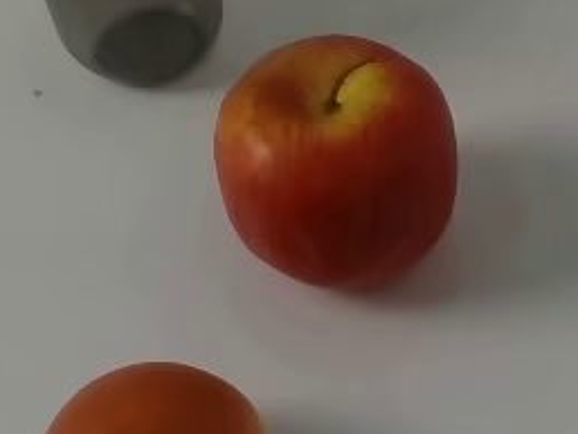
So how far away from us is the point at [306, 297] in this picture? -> Depth: 45.5 centimetres.
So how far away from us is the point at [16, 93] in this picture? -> Depth: 53.5 centimetres.
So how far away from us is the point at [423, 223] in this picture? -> Depth: 42.3 centimetres.
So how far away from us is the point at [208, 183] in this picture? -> Depth: 49.4 centimetres.
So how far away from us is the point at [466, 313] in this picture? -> Depth: 44.2 centimetres.
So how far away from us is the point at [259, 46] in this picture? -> Depth: 53.8 centimetres.
